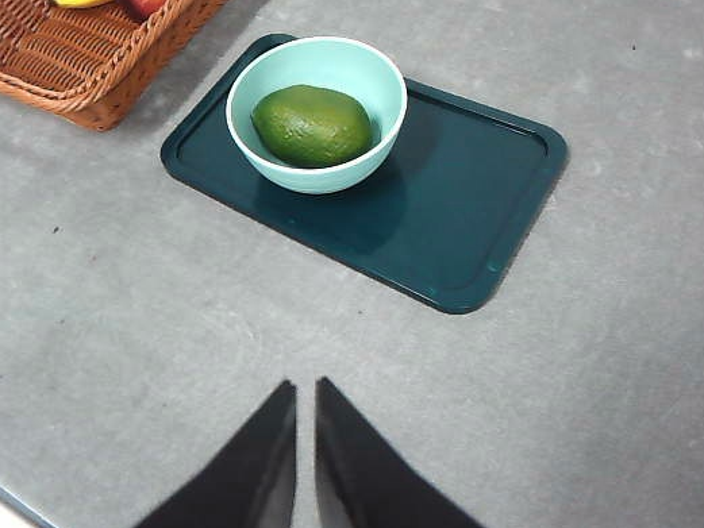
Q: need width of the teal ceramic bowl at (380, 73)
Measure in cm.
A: around 11.8 cm
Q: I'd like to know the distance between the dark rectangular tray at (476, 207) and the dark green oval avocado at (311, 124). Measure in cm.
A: around 12.5 cm
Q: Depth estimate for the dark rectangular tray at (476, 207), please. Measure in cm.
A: around 41.4 cm
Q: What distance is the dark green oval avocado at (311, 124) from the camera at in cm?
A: around 40.4 cm
